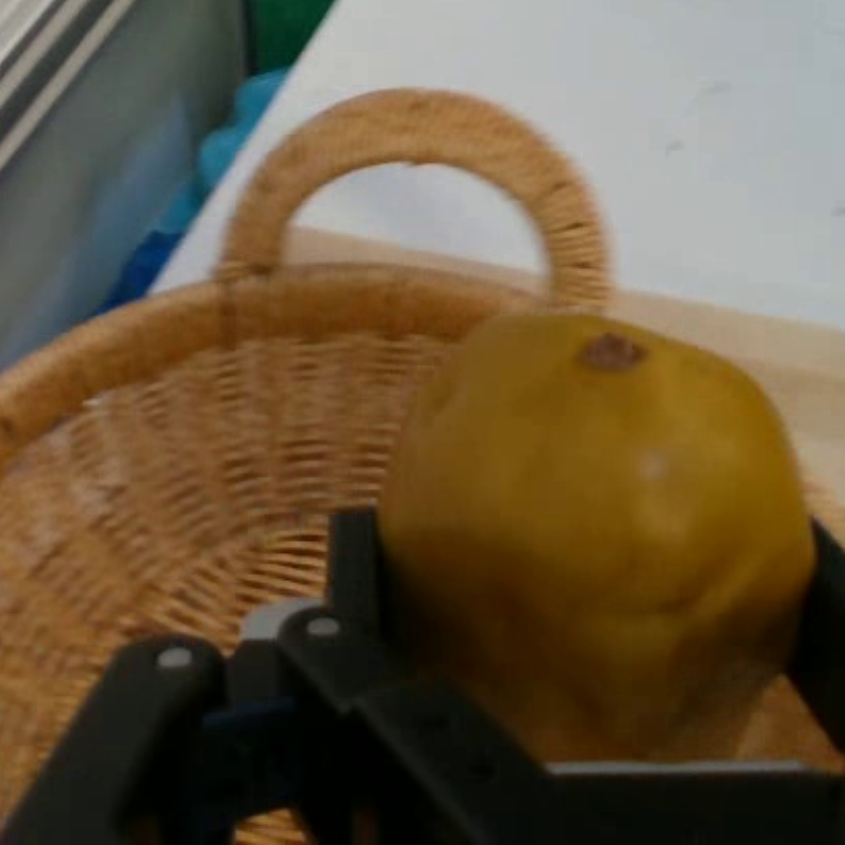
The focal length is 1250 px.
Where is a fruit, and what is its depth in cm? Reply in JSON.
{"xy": [598, 523], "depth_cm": 14.2}
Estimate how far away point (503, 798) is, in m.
0.098
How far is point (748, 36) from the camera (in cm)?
54.2
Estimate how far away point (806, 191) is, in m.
0.490
